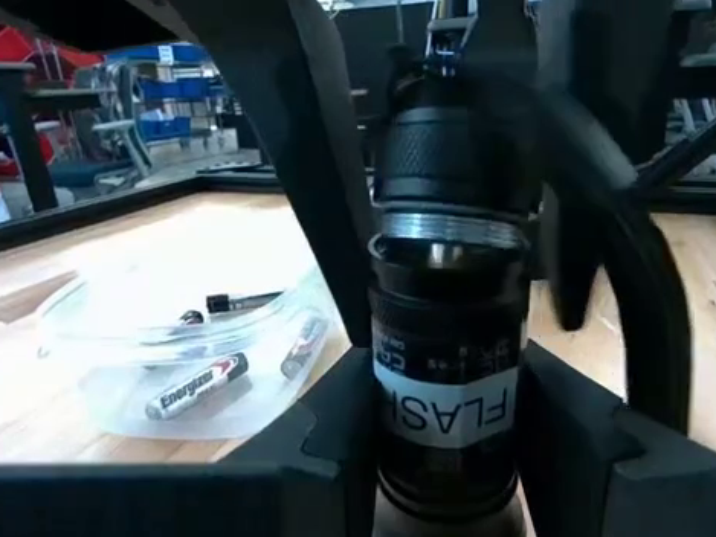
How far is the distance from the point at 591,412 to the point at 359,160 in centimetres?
6.0

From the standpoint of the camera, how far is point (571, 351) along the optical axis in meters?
0.210

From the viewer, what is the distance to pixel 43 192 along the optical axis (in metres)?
1.674

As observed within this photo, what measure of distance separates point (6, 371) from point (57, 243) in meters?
0.226

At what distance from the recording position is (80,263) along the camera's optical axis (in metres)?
0.375

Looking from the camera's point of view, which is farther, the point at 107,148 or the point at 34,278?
the point at 107,148

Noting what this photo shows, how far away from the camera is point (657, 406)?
67 millimetres

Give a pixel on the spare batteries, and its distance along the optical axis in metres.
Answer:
(203, 382), 0.199 metres

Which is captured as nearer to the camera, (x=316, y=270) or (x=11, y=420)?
(x=11, y=420)

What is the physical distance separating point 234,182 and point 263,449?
0.559m

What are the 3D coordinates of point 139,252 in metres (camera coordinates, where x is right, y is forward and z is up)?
(-0.167, 0.395, 0.012)

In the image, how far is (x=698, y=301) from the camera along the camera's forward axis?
245 millimetres

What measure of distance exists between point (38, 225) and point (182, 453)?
0.364m

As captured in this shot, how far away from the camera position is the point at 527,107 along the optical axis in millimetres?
69

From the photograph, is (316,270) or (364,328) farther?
(316,270)

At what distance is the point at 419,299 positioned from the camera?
0.077 meters

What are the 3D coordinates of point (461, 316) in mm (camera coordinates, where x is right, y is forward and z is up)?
(16, 75, -7)

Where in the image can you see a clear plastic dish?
(106, 324)

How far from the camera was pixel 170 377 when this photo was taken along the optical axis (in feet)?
0.710
